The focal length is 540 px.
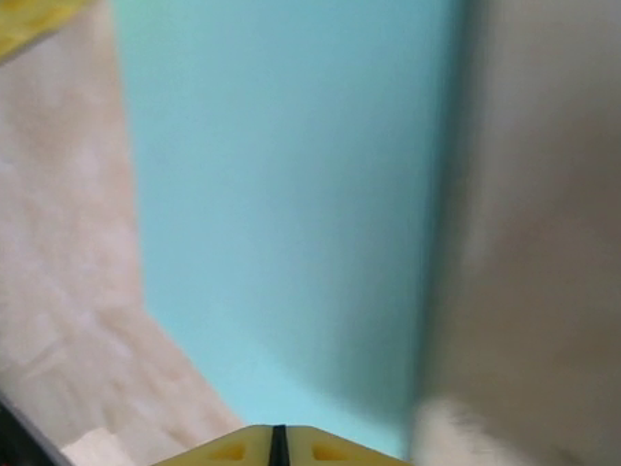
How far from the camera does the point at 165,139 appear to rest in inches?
5.20

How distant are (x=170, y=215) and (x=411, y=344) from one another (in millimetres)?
74

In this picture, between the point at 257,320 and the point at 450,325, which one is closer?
the point at 450,325

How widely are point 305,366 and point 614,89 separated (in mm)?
83

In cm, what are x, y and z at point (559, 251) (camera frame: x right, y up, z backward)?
(3.5, -0.3, -7.7)

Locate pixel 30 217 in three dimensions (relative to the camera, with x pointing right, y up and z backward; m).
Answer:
(-0.114, 0.007, -0.213)

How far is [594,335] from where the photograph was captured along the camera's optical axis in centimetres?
7.7

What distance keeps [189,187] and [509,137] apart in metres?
0.079

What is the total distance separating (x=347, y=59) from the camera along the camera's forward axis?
9.0 centimetres

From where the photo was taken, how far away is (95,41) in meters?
0.140

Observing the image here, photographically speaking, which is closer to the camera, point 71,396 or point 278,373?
point 278,373

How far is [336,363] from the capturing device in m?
0.116

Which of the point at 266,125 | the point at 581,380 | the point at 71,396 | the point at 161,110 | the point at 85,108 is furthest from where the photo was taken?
the point at 71,396

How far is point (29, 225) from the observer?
21.7 centimetres

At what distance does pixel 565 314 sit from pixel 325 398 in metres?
0.060

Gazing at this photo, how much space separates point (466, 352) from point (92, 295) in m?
0.149

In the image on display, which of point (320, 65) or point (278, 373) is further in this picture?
point (278, 373)

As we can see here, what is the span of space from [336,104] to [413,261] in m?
0.030

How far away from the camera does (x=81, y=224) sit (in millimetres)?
182

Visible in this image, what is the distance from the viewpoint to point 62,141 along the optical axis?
0.172 m

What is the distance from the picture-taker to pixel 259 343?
13.2 centimetres

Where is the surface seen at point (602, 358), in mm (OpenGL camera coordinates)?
(41, -18, -78)

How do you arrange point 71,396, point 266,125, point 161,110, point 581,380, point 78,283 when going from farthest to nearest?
point 71,396, point 78,283, point 161,110, point 266,125, point 581,380
